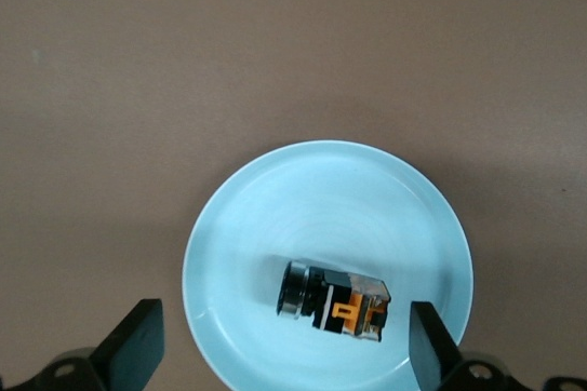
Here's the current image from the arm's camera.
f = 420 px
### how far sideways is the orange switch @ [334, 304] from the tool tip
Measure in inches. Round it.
Best guess: 1 in to the right.

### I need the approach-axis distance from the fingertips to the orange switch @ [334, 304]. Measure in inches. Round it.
Close to 3 in.

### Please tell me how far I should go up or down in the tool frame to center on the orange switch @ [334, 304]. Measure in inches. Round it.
Move 1 in down.

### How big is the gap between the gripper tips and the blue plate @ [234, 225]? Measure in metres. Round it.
approx 0.12 m

